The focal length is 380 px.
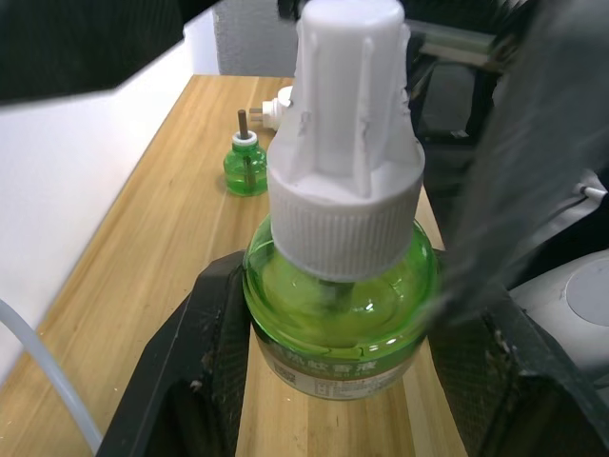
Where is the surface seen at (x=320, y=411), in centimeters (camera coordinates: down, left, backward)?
(10.5, -1.1, -21.1)

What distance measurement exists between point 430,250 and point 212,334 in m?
0.046

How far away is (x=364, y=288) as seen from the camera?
0.220 feet

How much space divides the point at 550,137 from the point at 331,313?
4.8cm

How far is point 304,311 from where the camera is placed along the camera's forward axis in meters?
0.069

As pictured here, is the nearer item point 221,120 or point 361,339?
point 361,339

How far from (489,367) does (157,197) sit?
0.319 metres

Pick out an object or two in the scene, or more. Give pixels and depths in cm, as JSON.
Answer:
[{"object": "white ribbed cap", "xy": [337, 238], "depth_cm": 5.9}]

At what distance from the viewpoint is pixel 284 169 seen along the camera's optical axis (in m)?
0.059

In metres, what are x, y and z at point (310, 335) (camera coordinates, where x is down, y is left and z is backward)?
(0.020, -0.002, -0.069)

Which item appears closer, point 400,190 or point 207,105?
point 400,190

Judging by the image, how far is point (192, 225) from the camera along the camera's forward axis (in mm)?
307

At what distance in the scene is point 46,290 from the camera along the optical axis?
24.9cm

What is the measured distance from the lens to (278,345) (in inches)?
2.82

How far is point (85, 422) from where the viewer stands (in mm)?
190

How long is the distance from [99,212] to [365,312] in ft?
0.986

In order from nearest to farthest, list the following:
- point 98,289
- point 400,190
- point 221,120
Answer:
point 400,190, point 98,289, point 221,120

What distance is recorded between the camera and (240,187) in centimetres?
32.4
